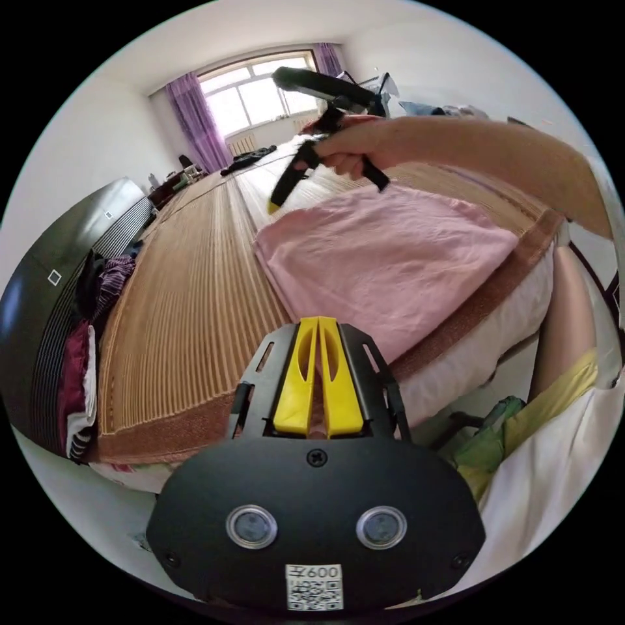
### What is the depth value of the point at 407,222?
32.4 centimetres

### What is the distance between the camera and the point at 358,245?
31.2 centimetres

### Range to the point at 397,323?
23.5 centimetres

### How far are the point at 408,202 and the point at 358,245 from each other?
22.5 centimetres

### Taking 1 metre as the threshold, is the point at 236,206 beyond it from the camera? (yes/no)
no

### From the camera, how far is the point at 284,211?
48.9 centimetres

